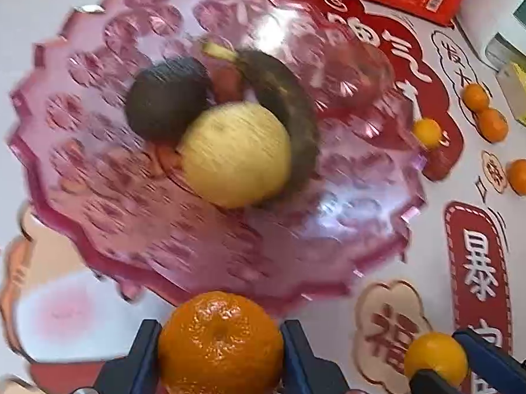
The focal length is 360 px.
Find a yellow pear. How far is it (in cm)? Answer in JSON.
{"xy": [234, 154], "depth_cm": 19.3}
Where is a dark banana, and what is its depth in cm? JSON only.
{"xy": [295, 106], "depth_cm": 24.8}
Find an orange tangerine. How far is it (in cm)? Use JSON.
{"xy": [219, 351], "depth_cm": 9.8}
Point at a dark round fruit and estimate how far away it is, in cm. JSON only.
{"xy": [166, 96], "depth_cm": 21.6}
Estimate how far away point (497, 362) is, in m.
0.128
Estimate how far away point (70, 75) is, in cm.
21.8
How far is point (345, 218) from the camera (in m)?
0.222
